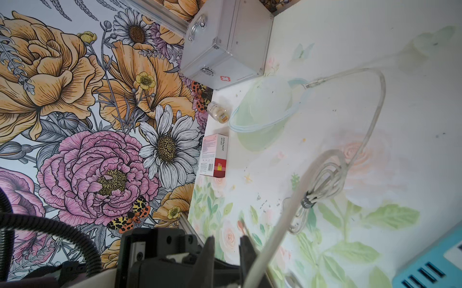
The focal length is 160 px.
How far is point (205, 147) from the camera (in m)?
0.572
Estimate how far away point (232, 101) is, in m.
0.565
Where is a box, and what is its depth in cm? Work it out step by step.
Location: (212, 165)
Endpoints: (211, 175), (217, 134)
Apparent span = √((217 − 211)² + (175 − 134)²) = 41 px
Actual span ≈ 12.7 cm
Distance from the camera = focal length × actual span / apparent span = 160 × 12.7 / 41 = 49.6 cm
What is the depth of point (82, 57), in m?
0.499
